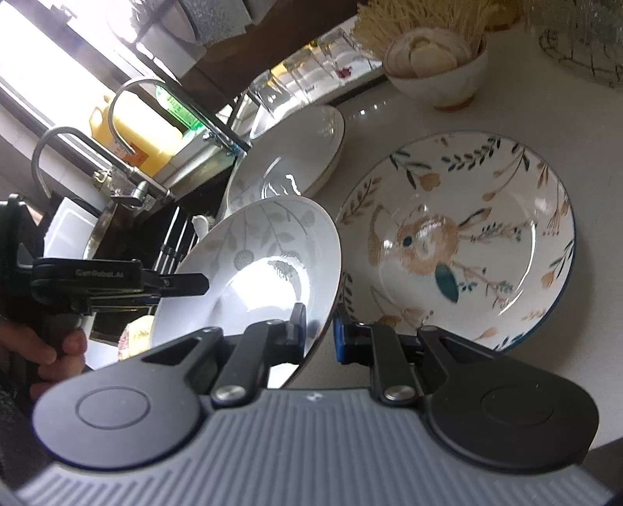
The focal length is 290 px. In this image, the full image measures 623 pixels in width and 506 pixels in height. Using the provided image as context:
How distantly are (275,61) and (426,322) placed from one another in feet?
1.45

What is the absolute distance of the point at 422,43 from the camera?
0.20 meters

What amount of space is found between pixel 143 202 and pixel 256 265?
592mm

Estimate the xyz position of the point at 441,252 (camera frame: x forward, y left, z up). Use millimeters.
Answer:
(195, -90, -10)

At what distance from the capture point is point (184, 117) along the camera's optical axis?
0.64 metres

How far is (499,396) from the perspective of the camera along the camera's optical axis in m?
0.05

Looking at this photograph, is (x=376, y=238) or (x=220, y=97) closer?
(x=376, y=238)

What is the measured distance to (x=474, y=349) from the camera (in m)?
0.07

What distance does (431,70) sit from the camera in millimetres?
208

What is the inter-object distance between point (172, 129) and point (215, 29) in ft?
1.71

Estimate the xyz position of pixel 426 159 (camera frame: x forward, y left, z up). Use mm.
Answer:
(231, -96, 69)

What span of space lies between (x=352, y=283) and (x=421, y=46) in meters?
0.21

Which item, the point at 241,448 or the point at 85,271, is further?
the point at 85,271

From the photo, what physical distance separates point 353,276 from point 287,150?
243mm

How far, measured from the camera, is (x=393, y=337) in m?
0.08

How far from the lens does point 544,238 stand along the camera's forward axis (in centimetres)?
14.1

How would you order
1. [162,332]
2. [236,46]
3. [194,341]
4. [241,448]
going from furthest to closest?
[236,46] → [162,332] → [194,341] → [241,448]

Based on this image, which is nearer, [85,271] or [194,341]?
[194,341]

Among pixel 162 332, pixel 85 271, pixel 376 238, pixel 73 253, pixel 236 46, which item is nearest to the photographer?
pixel 85 271

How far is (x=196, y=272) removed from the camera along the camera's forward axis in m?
0.23

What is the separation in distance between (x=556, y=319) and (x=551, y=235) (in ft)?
0.17

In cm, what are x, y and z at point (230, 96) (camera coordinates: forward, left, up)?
(45.9, 15.5, 25.8)

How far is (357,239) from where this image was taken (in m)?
0.24
